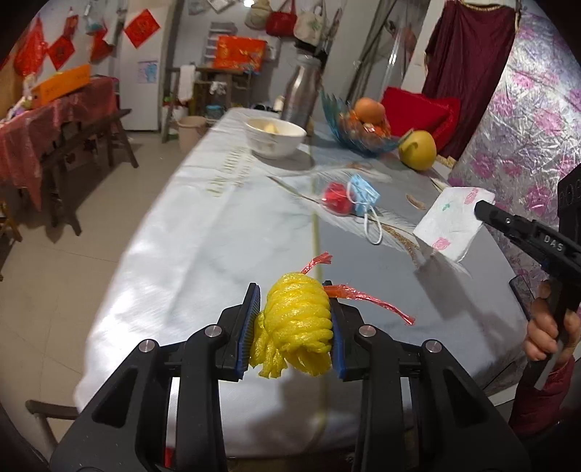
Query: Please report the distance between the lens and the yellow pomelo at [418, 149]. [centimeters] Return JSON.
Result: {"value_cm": 55.1}
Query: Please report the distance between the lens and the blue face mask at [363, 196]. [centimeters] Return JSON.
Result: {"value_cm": 31.8}
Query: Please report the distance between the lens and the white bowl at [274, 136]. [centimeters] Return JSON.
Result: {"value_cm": 34.0}
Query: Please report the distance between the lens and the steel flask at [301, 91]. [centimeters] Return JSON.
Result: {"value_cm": 42.3}
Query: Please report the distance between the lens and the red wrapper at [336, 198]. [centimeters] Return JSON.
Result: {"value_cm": 30.9}
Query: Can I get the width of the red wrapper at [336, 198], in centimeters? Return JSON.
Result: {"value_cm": 4.4}
